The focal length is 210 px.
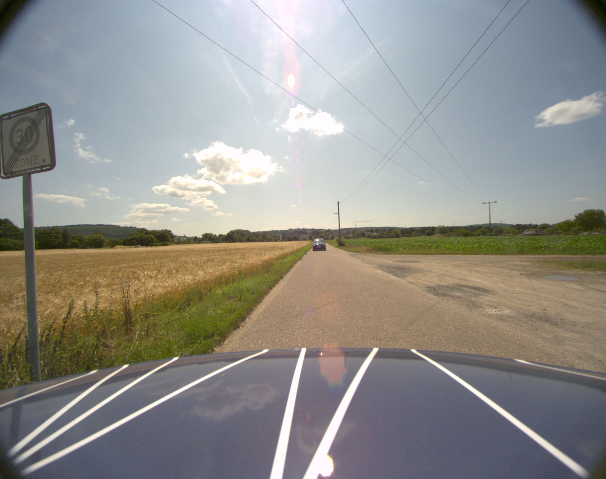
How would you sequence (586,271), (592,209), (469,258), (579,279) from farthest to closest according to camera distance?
(592,209), (469,258), (586,271), (579,279)

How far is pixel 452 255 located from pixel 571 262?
19.4 feet

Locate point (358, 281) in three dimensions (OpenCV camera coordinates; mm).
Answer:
(2222, 1582, 8628)

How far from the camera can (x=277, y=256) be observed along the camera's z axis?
15651 millimetres

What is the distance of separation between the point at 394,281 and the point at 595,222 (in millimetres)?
89174

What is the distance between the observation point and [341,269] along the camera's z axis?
38.2 ft

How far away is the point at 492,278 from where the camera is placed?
29.0 feet

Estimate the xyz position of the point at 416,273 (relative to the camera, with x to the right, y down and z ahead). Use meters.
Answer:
(5.30, 1.51, 10.09)

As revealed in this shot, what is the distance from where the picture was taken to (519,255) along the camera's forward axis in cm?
1552

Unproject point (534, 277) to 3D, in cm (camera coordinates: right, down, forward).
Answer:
(960, 150, 888)

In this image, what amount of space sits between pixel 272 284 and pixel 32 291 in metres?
5.90

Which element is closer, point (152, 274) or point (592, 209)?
point (152, 274)

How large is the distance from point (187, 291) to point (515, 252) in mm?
22747

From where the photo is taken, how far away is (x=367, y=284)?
7.83 meters

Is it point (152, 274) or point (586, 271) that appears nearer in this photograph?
point (152, 274)

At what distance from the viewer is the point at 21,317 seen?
12.6 ft

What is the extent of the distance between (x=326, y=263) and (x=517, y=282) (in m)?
9.11

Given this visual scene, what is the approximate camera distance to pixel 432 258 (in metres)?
16.4

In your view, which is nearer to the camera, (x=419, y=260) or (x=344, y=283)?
(x=344, y=283)

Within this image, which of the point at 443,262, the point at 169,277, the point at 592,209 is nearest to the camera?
the point at 169,277

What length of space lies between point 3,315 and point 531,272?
17051 millimetres

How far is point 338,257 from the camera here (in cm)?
1841

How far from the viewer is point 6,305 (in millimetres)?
4344
